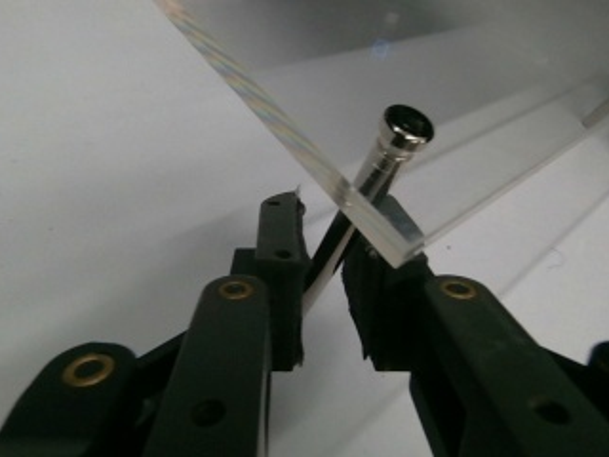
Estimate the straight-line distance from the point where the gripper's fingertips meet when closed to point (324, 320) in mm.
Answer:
20

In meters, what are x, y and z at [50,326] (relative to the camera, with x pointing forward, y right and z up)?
(0.091, -0.057, -0.022)

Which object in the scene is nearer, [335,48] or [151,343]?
[151,343]

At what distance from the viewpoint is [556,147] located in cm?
21.1

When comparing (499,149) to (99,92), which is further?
(499,149)

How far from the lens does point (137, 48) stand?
5.33 inches

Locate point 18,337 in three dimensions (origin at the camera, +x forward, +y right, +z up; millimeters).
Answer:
(88, -62, -24)

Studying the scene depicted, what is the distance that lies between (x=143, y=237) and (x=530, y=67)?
0.24 metres

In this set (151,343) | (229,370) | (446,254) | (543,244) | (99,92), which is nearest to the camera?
(229,370)

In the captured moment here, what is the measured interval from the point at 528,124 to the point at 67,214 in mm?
211

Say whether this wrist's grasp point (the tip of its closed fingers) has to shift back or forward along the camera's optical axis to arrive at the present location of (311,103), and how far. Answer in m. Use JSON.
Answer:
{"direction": "forward", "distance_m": 0.042}

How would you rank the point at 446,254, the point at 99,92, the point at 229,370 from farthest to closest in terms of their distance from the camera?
the point at 446,254 → the point at 99,92 → the point at 229,370

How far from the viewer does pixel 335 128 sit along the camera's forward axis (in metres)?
0.15

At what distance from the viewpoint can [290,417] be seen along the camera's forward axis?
0.338 ft

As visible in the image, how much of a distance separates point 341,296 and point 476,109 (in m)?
0.13

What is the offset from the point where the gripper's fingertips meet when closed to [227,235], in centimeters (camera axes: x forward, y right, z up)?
(0.5, -2.9, 0.6)

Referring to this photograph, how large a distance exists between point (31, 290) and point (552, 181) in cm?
21.3

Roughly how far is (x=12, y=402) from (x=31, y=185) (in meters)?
0.05

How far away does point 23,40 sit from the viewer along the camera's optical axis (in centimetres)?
12.0

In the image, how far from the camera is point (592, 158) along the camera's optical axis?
224mm

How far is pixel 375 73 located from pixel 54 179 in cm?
13.3

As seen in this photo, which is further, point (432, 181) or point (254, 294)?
point (432, 181)

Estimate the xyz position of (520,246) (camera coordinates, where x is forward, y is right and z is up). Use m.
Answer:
(0.168, 0.087, -0.007)

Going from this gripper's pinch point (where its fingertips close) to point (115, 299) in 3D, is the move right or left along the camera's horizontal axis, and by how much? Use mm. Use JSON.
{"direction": "left", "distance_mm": 53}

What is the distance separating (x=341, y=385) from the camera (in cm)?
11.2

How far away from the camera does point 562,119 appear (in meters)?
0.23

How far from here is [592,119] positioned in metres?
0.24
